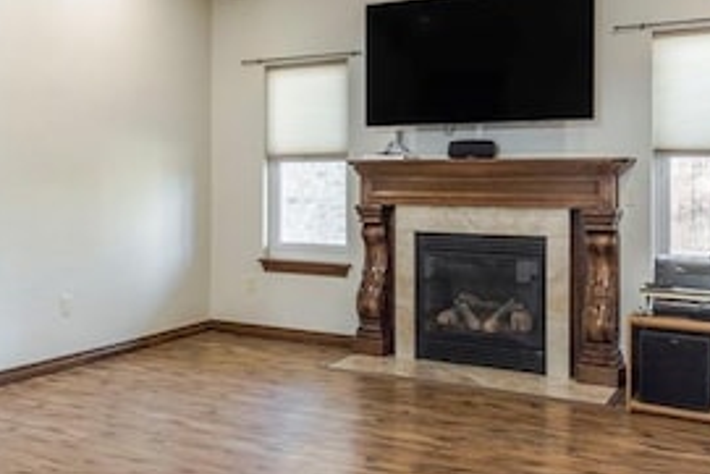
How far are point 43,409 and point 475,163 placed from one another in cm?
287

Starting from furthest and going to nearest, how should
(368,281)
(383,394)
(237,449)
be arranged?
(368,281) > (383,394) > (237,449)

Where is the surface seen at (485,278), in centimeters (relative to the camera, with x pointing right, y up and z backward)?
(79, -25, -541)

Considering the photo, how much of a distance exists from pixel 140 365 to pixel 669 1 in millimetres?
3870

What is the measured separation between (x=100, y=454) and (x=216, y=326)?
2.95 metres

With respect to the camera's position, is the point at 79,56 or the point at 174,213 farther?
the point at 174,213

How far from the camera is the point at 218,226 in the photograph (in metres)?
6.43

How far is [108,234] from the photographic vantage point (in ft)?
17.9

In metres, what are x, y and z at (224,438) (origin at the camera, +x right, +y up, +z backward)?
(-0.62, -0.92, -3.84)

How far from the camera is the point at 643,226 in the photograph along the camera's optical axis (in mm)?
5110

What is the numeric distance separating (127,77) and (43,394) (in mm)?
2249

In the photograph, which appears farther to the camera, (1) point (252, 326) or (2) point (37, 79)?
(1) point (252, 326)

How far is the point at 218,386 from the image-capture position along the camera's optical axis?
15.7ft

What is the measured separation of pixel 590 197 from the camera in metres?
4.97

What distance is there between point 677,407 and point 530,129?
183 centimetres

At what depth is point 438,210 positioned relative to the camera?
5428 mm

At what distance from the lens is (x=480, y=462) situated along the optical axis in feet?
12.0

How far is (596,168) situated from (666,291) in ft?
2.58

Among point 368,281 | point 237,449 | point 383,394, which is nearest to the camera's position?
point 237,449

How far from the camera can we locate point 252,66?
6.23m

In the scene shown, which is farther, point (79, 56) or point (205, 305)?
point (205, 305)

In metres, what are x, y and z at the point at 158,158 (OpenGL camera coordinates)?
(-1.45, 0.58, -5.88)

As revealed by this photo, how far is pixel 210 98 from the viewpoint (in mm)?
6384
